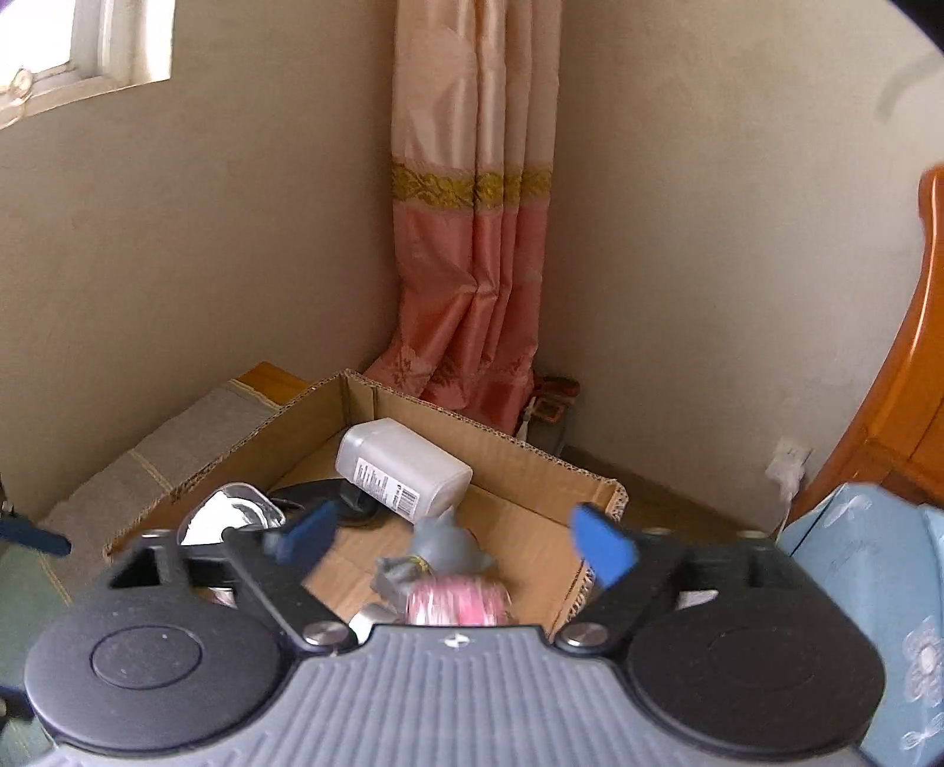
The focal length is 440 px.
A grasp on the white bottle at <411, 475> requires a jaw opening of about 5.7 centimetres.
The longest measurement of the white bottle at <411, 475> is around 9.4 centimetres.
The grey cat figurine at <443, 547> appears at a camera distance of 26.1 centimetres.
The distance from the camera to the white bottle at <411, 475> is 29.4 centimetres.
